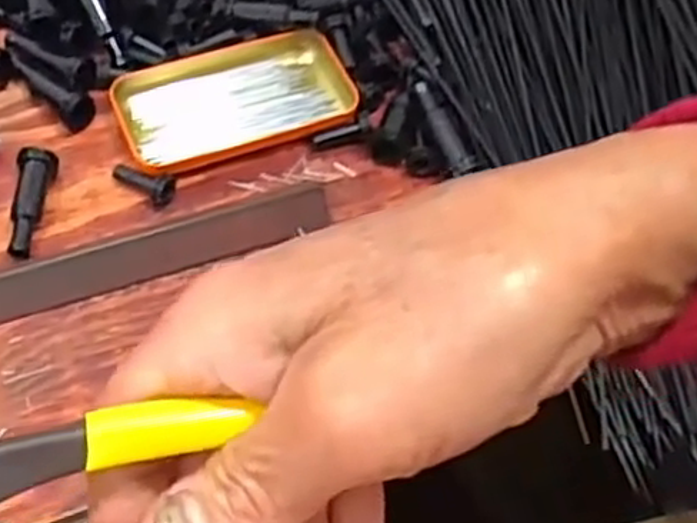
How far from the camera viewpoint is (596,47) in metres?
0.593

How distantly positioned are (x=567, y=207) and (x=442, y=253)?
0.085 feet

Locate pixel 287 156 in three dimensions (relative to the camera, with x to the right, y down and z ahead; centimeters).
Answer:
(-3.9, -6.5, 57.9)

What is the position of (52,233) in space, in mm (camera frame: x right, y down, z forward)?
(-171, -16, 518)

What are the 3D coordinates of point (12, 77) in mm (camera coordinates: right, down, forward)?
(-220, -121, 583)

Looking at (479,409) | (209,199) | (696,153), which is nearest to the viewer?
(479,409)

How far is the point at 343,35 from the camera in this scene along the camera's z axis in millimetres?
610

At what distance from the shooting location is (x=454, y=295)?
0.582 feet

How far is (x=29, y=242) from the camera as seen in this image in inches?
20.07

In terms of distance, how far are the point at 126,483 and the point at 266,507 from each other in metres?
0.042

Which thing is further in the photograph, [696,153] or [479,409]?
[696,153]

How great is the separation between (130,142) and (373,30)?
179 millimetres

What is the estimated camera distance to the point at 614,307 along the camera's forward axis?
0.658ft

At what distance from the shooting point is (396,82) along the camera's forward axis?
599 millimetres

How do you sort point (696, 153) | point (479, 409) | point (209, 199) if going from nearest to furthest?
point (479, 409) → point (696, 153) → point (209, 199)

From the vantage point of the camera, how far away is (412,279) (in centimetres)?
18.2

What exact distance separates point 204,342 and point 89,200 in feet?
1.217

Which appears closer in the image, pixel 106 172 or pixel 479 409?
pixel 479 409

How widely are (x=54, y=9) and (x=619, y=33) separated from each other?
35.2 cm

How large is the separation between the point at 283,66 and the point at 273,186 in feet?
0.323

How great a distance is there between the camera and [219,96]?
600mm

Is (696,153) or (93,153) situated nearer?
(696,153)

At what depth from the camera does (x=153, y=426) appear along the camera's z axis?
0.650 ft
